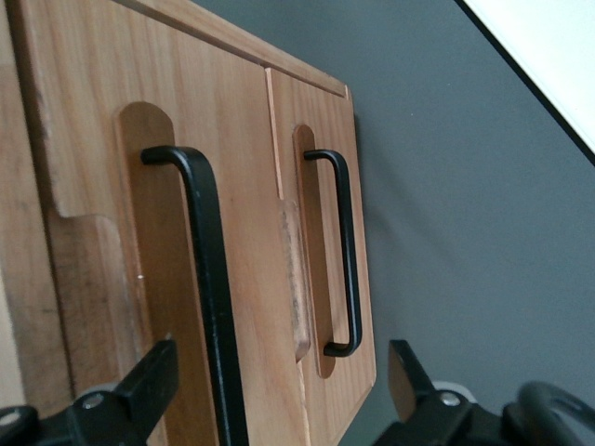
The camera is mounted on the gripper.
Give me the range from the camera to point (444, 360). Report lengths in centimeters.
roughly 39.3 centimeters

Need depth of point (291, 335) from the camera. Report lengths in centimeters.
roughly 25.9 centimeters

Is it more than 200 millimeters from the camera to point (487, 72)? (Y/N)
Y

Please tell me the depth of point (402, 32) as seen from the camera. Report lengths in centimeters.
roughly 36.4 centimeters

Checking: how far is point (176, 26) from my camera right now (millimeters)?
roughly 178 millimeters

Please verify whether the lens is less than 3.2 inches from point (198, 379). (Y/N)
N

